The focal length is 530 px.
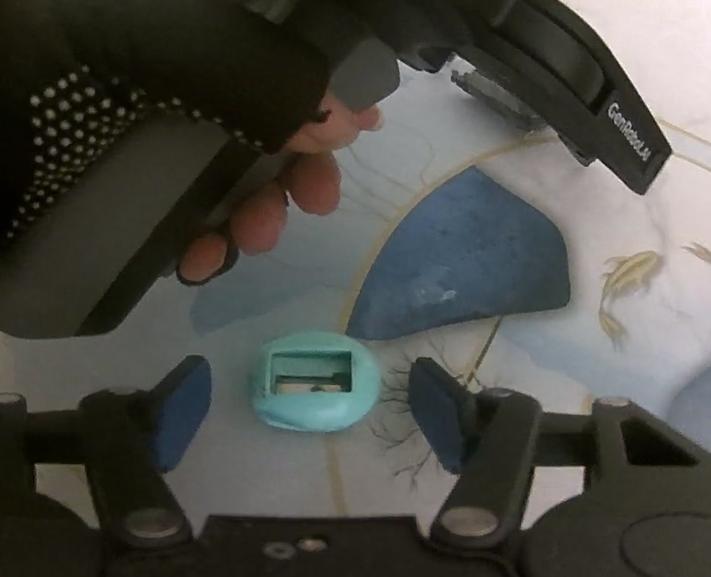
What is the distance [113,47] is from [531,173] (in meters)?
0.18

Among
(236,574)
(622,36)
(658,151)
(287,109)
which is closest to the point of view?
(236,574)

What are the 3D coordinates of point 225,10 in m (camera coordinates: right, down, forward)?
(-0.022, -0.049, 0.084)

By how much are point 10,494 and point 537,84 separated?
0.12 meters

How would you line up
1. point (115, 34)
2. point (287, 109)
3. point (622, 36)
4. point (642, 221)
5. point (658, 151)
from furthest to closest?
point (622, 36) → point (642, 221) → point (658, 151) → point (287, 109) → point (115, 34)

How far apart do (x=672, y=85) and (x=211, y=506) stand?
0.31m

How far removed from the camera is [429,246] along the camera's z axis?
7.82 inches

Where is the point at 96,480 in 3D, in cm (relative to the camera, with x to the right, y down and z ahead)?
(-3.5, 2.7, 6.4)

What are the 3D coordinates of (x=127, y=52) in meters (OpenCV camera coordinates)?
(-0.037, -0.039, 0.076)

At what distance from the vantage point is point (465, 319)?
0.18 metres

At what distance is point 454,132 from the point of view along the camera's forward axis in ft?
0.75

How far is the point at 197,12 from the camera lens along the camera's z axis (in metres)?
0.08

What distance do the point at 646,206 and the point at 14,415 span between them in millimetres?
234

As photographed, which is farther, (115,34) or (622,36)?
(622,36)

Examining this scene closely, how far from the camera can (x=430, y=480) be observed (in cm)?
15.5

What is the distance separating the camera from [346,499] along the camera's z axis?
6.02 inches

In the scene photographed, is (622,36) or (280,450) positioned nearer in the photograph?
(280,450)

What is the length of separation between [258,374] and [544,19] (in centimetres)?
12.1

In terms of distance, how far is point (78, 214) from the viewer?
0.10 meters

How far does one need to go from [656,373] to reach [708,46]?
25.4 cm

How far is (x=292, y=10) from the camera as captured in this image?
0.10 metres

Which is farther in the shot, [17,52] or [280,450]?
[280,450]

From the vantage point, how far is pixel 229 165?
0.12 m
